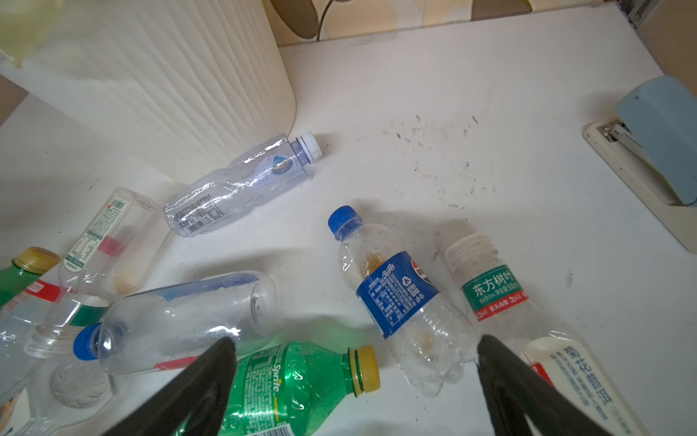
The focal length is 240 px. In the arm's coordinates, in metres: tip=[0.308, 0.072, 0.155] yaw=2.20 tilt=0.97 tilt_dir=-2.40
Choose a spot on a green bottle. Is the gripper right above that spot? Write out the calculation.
Green bottle: at (294, 380)
Where the gripper would land: (380, 355)
Gap right in the picture ≈ -0.060 m
Gap up in the picture ≈ -0.017 m
Picture right, in the arm's axes = (cos(yaw), sin(yaw)) = (cos(2.20), sin(2.20)) = (-0.589, 0.808)
Picture up, in the arm's axes = (-sin(yaw), cos(yaw)) = (-0.808, -0.589)
Move = gap right · picture right + gap up · picture up = -0.060 · (-0.589, 0.808) + (-0.017) · (-0.808, -0.589) = (0.049, -0.038) m
New position = tip + move = (0.308, 0.072) + (0.049, -0.038) = (0.357, 0.034) m
Length of the move = √(0.049² + (-0.038)²) = 0.062 m
Lined up (within 0.02 m)? 0.062 ≥ 0.02, so no
